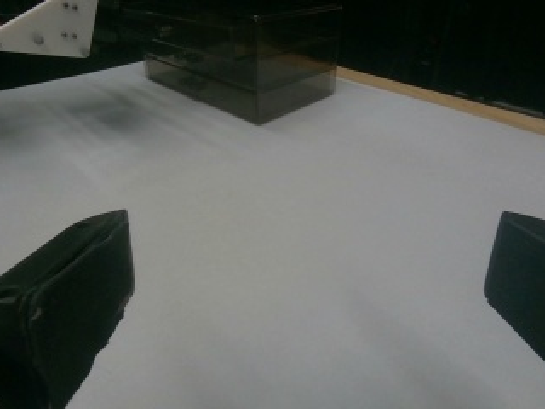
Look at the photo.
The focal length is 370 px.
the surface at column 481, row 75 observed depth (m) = 1.513
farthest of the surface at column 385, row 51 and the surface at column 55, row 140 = surface at column 385, row 51
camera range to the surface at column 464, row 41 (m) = 1.472
